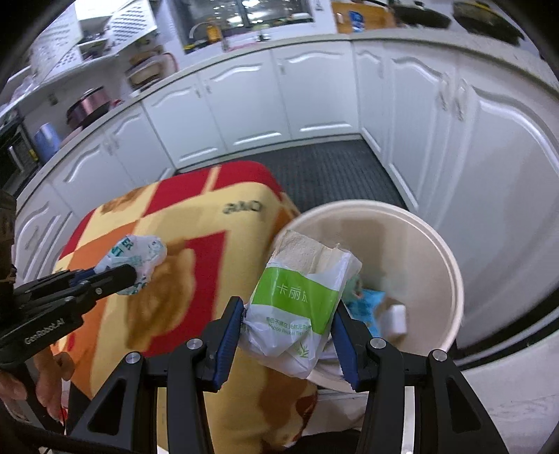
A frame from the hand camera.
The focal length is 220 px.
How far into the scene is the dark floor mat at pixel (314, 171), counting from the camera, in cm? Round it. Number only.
116
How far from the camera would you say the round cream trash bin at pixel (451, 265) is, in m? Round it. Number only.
0.22
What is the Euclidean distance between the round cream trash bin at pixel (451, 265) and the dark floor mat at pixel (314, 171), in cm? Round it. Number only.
104
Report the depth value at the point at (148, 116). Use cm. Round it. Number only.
109
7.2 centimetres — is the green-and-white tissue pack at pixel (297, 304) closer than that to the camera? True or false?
false
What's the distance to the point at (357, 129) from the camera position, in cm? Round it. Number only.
123
